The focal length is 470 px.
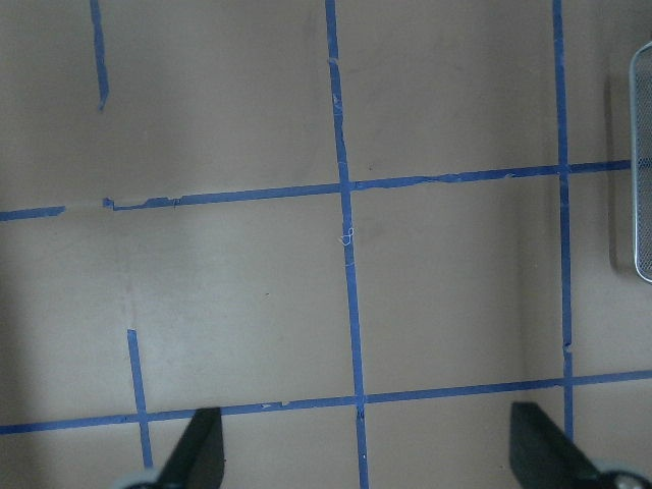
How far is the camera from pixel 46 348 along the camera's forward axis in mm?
522

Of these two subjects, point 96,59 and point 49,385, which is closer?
point 96,59

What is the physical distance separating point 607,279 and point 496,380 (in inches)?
6.53

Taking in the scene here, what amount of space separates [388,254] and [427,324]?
9.0 cm

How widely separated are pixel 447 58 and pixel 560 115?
136 millimetres

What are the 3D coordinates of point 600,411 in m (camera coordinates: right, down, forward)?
(0.312, 0.191, 0.540)

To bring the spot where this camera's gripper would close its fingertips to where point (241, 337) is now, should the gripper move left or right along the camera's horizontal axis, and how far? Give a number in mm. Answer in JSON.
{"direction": "left", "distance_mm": 107}

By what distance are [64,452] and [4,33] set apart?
0.459m

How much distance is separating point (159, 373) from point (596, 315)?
49.1cm

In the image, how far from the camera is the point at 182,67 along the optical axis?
49.2 centimetres

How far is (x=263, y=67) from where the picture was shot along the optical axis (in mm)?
493

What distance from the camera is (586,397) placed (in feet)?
1.765

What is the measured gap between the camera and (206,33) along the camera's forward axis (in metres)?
0.488

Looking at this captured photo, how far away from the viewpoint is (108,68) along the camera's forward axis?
49.1 cm

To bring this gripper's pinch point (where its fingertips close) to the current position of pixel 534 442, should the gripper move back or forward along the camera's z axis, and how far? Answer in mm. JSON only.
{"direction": "back", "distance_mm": 33}

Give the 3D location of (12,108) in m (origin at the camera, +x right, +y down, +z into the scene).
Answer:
(-0.330, -0.143, 0.493)

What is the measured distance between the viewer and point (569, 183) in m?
0.512

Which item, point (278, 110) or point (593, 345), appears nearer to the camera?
point (278, 110)

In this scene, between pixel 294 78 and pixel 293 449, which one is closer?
pixel 294 78

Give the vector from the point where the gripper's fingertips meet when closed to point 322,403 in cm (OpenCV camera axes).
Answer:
(-1.8, 12.2, 37.4)

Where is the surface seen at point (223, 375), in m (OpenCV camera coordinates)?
(-0.116, 0.146, 0.528)

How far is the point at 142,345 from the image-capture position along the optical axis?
52.3 centimetres

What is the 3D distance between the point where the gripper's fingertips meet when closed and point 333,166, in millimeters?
373

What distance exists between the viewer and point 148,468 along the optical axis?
21.20 inches

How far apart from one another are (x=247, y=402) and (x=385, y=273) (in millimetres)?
213
